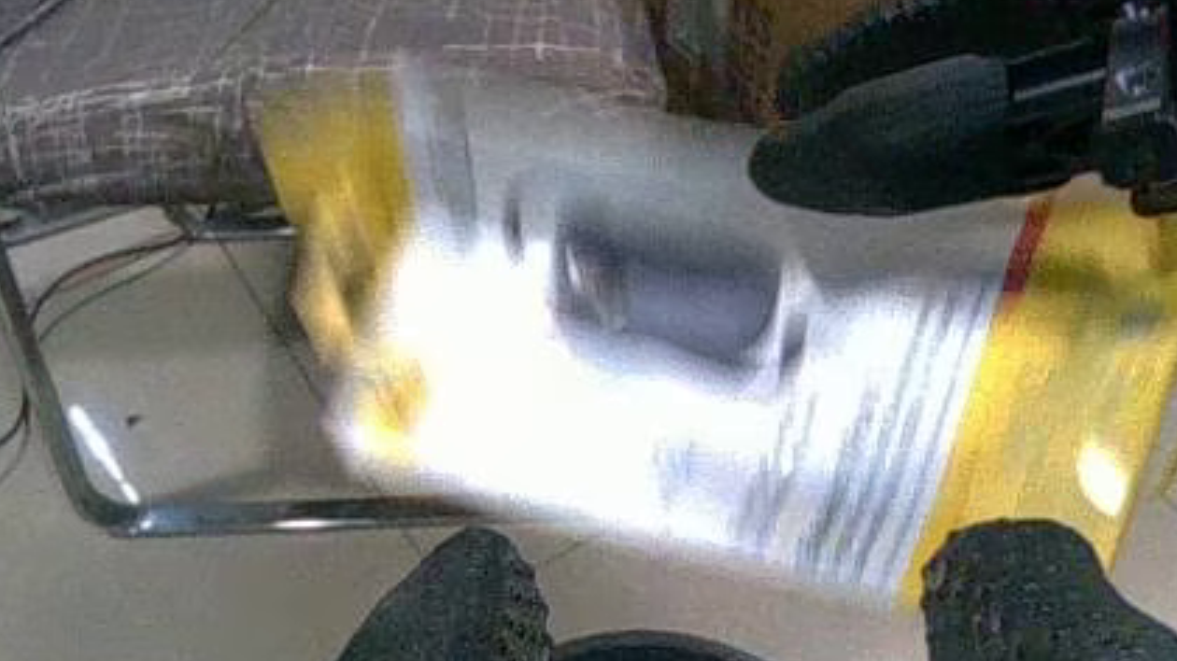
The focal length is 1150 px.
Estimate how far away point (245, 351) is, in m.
1.052
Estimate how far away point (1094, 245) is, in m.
0.233
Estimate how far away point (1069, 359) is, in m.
0.234
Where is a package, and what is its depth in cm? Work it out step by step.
Location: (570, 323)
Edge pixels: (301, 270), (1155, 426)
Apparent size = √((1155 - 301)² + (426 - 270)²) = 868 px
Actual size ≈ 19.3 cm
Distance from the camera = focal length × actual size / apparent size = 1150 × 19.3 / 868 = 25.6 cm
